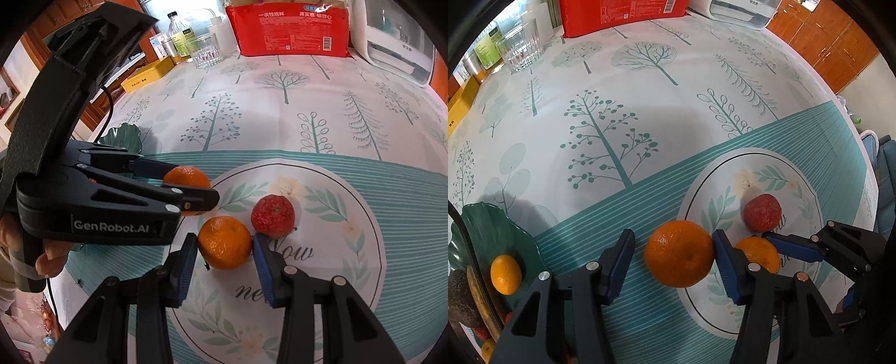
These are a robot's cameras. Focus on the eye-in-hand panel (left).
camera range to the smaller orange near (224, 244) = 10.5 centimetres
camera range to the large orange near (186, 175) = 14.1 centimetres
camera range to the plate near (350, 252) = 10.5 centimetres
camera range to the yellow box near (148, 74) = 40.3 centimetres
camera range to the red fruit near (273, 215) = 11.4 centimetres
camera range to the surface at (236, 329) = 10.4 centimetres
